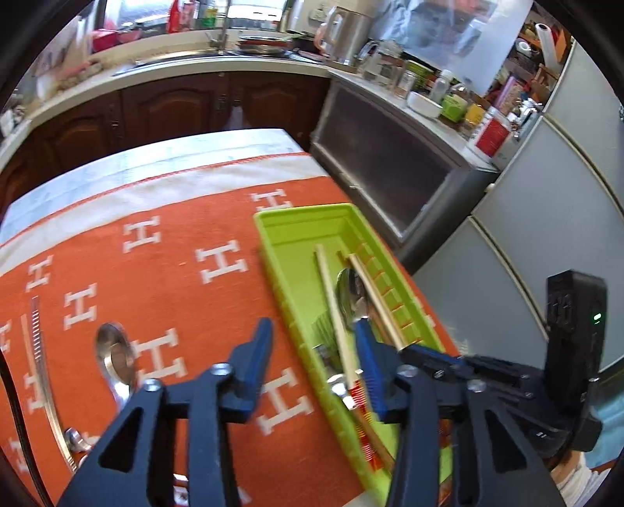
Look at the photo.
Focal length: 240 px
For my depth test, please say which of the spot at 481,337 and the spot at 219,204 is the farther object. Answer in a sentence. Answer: Of the spot at 481,337 and the spot at 219,204, the one sitting further away is the spot at 481,337.
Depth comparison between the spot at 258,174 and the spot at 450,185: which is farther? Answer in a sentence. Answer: Between the spot at 258,174 and the spot at 450,185, the one lying at greater depth is the spot at 450,185.
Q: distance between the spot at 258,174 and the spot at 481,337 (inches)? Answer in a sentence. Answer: A string stretched from the spot at 258,174 to the spot at 481,337 would measure 25.9 in.
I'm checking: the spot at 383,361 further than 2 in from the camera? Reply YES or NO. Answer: YES
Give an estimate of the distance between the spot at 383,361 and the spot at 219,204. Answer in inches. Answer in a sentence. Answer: distance from the spot at 383,361 to the spot at 219,204 is roughly 10.6 in
